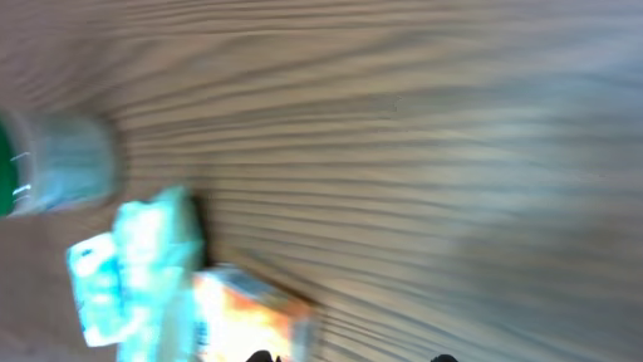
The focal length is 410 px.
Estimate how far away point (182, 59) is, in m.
0.247
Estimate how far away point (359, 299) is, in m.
0.207
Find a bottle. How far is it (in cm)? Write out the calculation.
Position in the image: (39, 156)
Edges: (42, 115), (42, 213)
Size in the image = 213 − 115 = 98 px
Actual size ≈ 6.0 cm
Distance = focal length × actual size ÷ size in the image = 410 × 6.0 ÷ 98 = 25.1 cm
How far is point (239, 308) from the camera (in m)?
0.214
